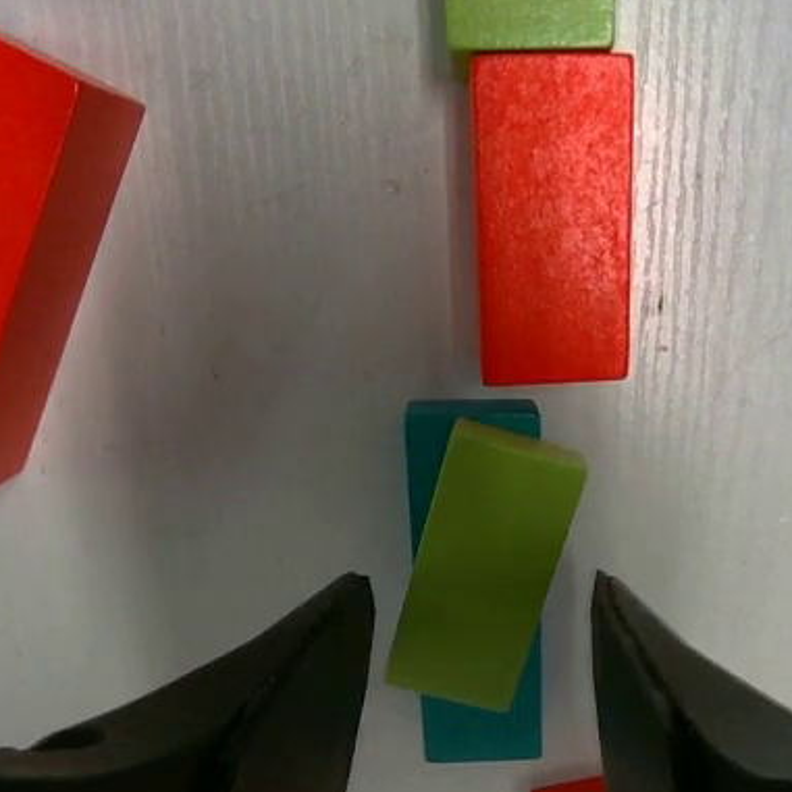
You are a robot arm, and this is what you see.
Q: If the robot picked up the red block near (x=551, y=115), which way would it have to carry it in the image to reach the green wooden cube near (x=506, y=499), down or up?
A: Down.
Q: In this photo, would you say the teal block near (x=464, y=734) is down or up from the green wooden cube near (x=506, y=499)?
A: Down.
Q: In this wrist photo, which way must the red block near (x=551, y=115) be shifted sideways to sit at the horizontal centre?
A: Left.
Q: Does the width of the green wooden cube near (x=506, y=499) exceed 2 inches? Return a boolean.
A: False
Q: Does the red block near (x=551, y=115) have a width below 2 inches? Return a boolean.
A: True
